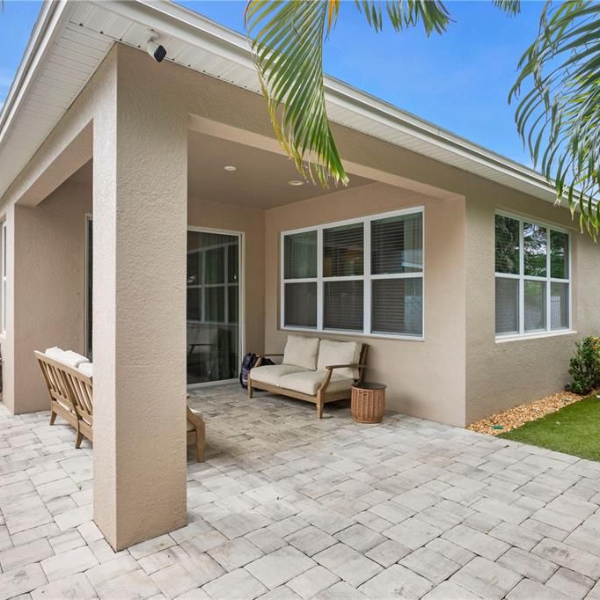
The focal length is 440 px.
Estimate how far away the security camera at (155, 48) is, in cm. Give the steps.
Opposite edges: (148, 34), (163, 61)
Actual span ≈ 18.3 cm
Apparent span = √((163 - 148)² + (61 - 34)²) = 31 px
Depth = focal length × actual span / apparent span = 440 × 18.3 / 31 = 259.7 cm
